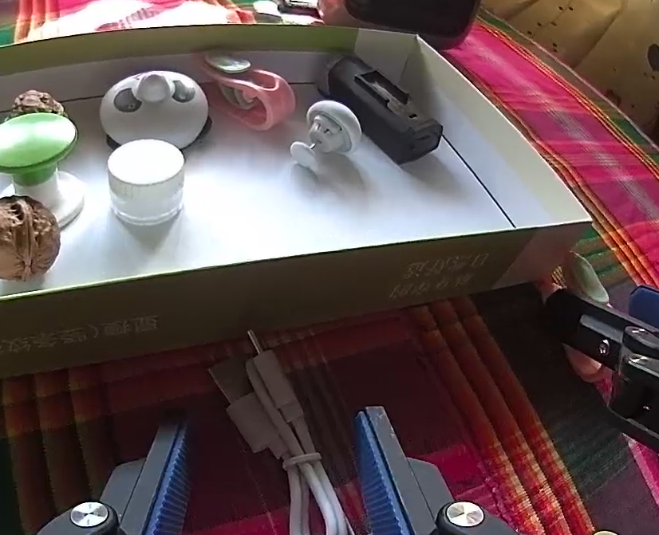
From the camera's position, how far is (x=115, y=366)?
0.420 ft

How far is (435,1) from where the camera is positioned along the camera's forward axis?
29.6 centimetres

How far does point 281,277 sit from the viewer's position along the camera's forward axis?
0.124 metres

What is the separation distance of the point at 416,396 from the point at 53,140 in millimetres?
141

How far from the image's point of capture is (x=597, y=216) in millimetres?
249

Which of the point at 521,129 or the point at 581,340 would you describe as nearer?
the point at 581,340

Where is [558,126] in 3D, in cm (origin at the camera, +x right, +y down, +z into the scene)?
(16.6, -10.1, 31.6)

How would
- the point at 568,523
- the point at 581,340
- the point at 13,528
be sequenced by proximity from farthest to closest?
the point at 581,340, the point at 568,523, the point at 13,528

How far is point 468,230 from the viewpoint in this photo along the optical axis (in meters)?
0.203

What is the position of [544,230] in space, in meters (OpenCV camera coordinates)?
(0.075, -0.014, 0.159)

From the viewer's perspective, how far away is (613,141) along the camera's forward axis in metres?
0.336

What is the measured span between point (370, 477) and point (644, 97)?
37.63 inches

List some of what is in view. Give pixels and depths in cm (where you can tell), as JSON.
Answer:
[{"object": "green-sided cardboard box", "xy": [153, 324], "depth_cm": 12.0}, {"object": "coiled white USB cable", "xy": [297, 456]}]

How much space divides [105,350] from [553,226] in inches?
5.86

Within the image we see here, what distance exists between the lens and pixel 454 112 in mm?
236

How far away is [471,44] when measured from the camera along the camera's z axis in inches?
15.10

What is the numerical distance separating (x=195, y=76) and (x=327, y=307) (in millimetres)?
141

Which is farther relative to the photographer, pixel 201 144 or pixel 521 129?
pixel 521 129
